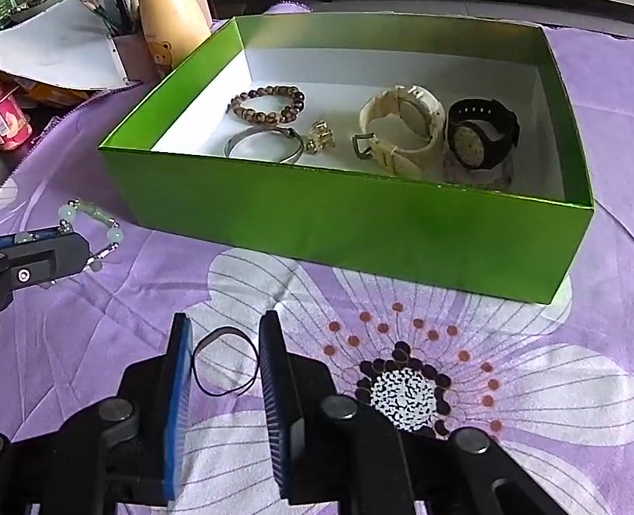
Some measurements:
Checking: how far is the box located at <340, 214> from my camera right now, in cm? about 21 cm
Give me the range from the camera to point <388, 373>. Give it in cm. about 21 cm
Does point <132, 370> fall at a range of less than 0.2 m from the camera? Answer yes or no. yes
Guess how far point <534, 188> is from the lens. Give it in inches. about 10 in
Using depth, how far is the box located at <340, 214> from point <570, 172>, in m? about 0.13 m
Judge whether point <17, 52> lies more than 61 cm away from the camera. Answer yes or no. no
